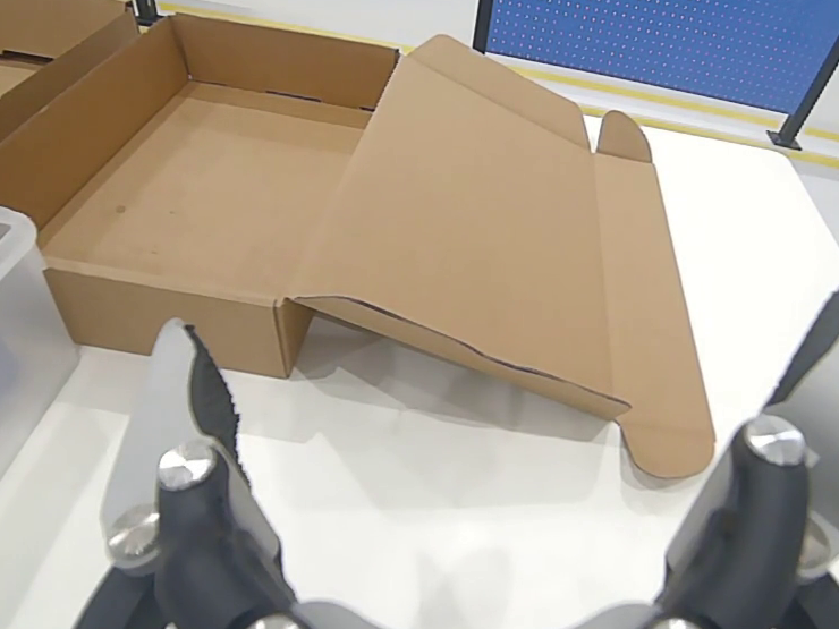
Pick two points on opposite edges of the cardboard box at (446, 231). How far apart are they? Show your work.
Actual size ≈ 48.1 cm
Edge pixels: (16, 132), (680, 286)
Apparent size = √((680 - 16)² + (286 - 132)²) = 682 px
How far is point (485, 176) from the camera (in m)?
0.421
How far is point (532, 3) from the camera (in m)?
2.237
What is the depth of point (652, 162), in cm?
54.4
